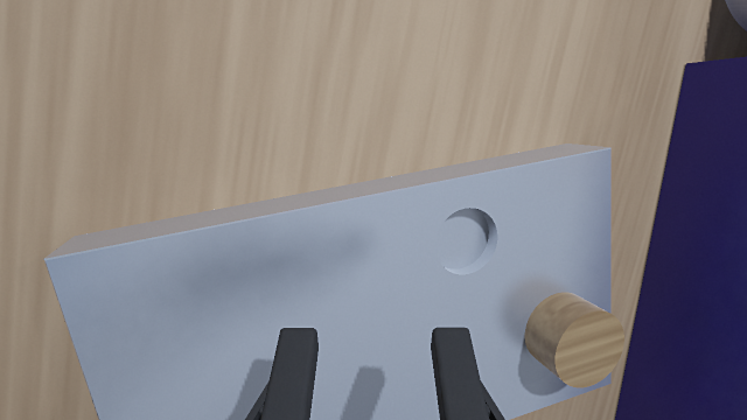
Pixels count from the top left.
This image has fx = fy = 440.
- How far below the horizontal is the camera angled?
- approximately 70°
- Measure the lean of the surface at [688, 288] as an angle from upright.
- approximately 0°
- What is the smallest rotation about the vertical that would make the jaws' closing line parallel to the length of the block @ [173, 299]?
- approximately 8°
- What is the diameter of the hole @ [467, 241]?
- approximately 2.6 centimeters
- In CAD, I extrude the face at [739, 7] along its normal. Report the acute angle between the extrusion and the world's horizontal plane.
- approximately 2°
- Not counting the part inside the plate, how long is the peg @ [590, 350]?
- approximately 1.9 centimeters
